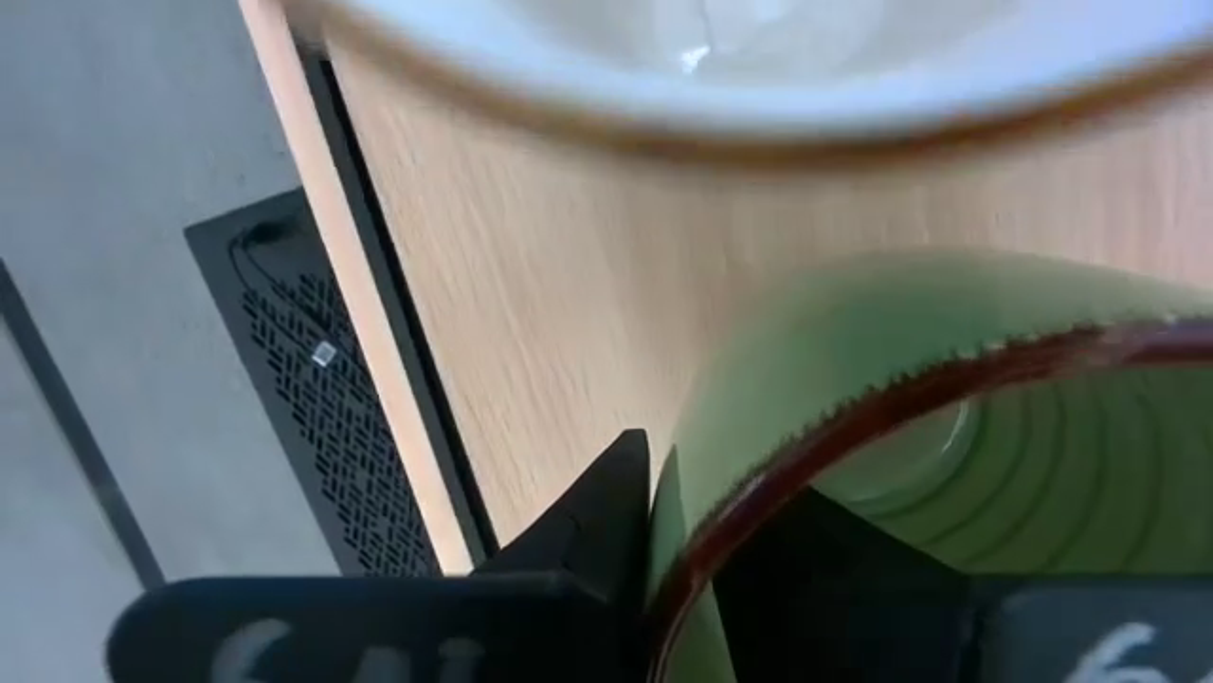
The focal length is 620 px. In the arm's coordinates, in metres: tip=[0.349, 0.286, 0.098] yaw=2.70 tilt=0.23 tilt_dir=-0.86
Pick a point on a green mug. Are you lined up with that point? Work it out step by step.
Green mug: at (975, 461)
Going straight down, the gripper lands at: (701, 353)
Error right in the image ≈ 0.064 m
Error up in the image ≈ -0.013 m
Image right, in the arm's axes = (cos(yaw), sin(yaw)) = (cos(2.70), sin(2.70)) = (-0.904, 0.427)
Image up, in the arm's axes = (-sin(yaw), cos(yaw)) = (-0.427, -0.904)
Move = error right · image right + error up · image up = 0.064 · (-0.904, 0.427) + (-0.013) · (-0.427, -0.904) = (-0.052, 0.039) m
Target = tip + move = (0.349, 0.286) + (-0.052, 0.039) = (0.297, 0.325) m
Distance to move = √((-0.052)² + 0.039²) = 0.065 m
Lined up (within 0.02 m)? 0.065 ≥ 0.02, so no
